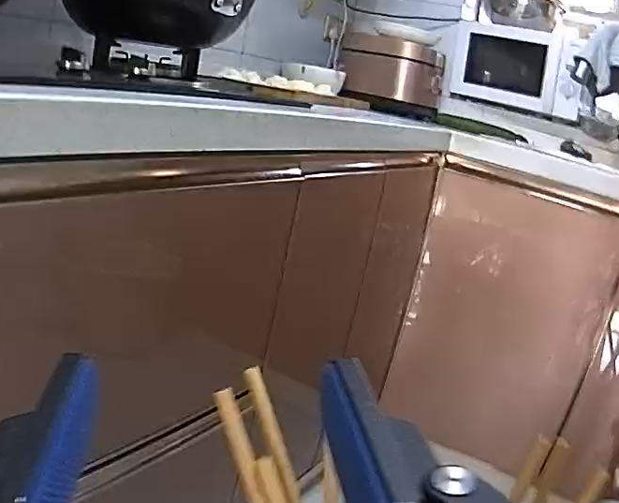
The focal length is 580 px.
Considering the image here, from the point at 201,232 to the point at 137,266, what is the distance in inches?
3.51

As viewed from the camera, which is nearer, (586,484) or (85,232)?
(85,232)

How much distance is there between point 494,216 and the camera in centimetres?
119.1

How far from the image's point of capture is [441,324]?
1.291 meters

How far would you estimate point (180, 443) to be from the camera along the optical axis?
677 mm

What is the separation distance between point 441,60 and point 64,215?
137.7 centimetres

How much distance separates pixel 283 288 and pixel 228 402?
19.25 inches

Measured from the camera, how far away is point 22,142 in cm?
36.3

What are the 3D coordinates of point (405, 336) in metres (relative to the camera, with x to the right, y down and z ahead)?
(0.230, 0.200, 1.341)

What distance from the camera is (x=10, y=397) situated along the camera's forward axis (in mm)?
429

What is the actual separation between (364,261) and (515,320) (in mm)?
423

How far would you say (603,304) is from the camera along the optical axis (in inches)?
42.99

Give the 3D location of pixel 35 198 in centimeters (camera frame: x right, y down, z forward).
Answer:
(-20.4, -3.9, 39.6)

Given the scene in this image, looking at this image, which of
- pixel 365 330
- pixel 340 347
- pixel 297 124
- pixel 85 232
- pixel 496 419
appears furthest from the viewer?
pixel 496 419

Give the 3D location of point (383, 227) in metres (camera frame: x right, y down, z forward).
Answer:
(0.134, -0.043, 1.038)

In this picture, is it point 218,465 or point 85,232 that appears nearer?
point 85,232

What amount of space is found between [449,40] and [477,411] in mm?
1091

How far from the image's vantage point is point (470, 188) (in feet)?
3.977

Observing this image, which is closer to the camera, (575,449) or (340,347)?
(340,347)

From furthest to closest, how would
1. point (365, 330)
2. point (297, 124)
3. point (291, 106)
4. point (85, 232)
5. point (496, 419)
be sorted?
point (496, 419)
point (365, 330)
point (291, 106)
point (297, 124)
point (85, 232)

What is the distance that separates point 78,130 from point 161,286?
202 mm

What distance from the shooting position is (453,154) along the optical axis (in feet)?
3.988

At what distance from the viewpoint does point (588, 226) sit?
42.79 inches
